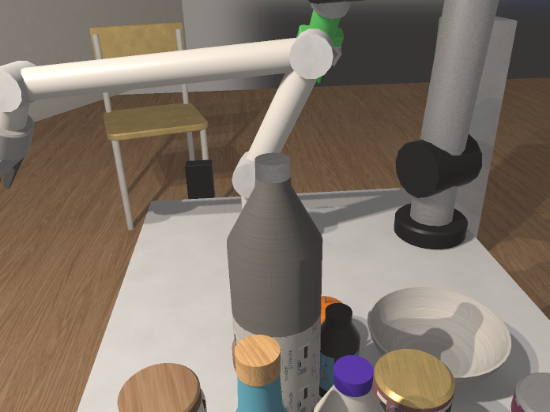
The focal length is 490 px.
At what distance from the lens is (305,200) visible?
3.466 ft

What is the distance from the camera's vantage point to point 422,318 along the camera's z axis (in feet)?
2.180

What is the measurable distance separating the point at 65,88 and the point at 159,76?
137mm

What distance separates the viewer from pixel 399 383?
0.447 meters

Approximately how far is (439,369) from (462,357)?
18.2cm

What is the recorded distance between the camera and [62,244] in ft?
7.060

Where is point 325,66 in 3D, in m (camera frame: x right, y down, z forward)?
(0.072, -0.198, 0.691)

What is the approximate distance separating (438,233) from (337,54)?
457 millimetres

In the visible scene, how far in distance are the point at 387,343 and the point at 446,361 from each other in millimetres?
74

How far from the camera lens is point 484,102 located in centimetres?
161.8

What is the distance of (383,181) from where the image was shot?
2.692 m

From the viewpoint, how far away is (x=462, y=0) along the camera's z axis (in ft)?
2.277

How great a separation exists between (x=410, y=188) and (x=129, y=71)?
49.9 cm

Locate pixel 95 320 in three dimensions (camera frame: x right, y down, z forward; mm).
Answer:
(-619, 396, 1675)

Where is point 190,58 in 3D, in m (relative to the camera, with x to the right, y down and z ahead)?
(-0.122, -0.212, 0.698)

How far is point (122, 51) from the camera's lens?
7.529 ft

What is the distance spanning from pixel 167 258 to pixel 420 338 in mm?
444

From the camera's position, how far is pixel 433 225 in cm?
86.7
